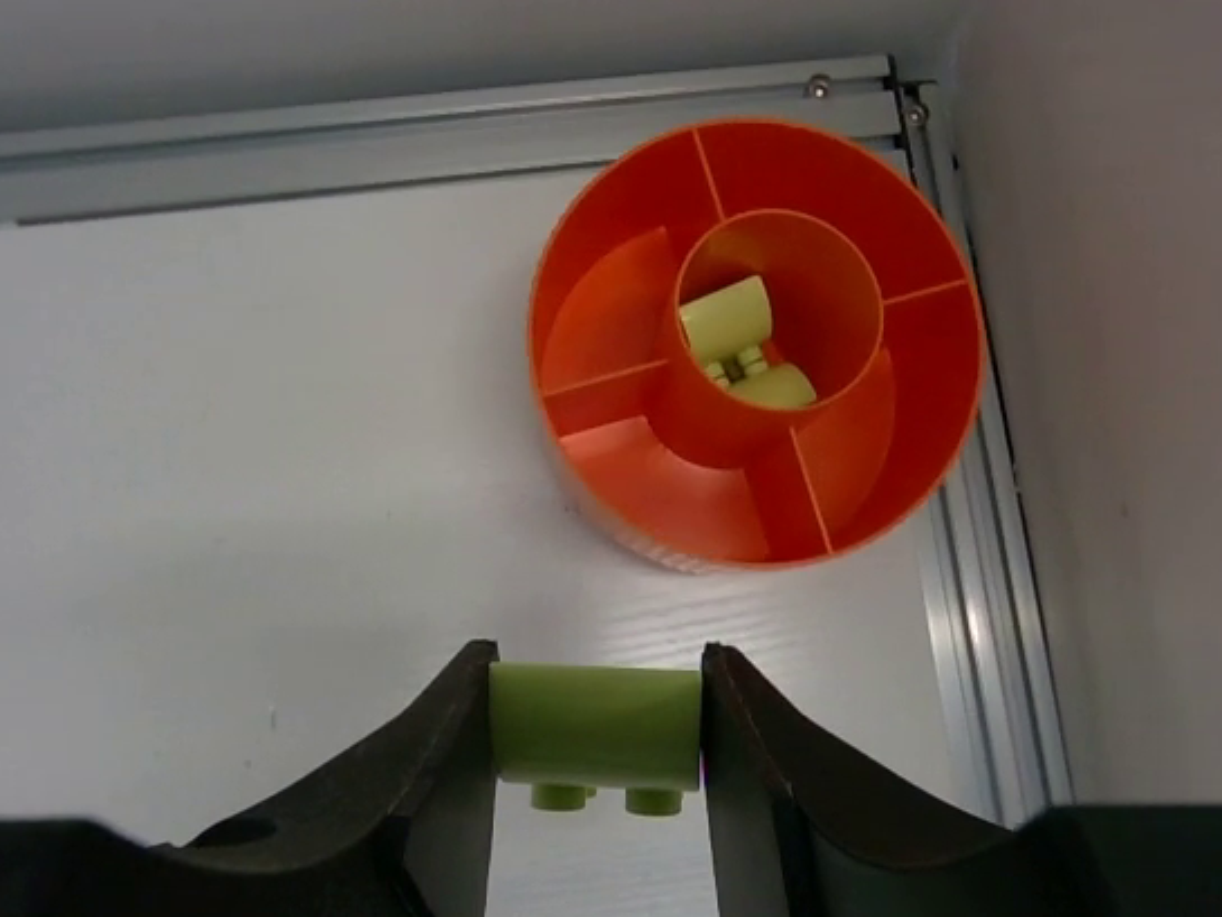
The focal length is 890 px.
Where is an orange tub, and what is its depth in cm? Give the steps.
Location: (698, 474)
Edge pixels: (749, 121), (761, 565)
Size in pixels = sqrt((761 - 749)^2 + (565 - 121)^2) = 444 px
Real size: about 15.7 cm
Depth = focal length * real size / size in pixels = 890 * 15.7 / 444 = 31.5 cm
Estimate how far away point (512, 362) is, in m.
0.37
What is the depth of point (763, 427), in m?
0.28
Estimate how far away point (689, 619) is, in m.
0.36
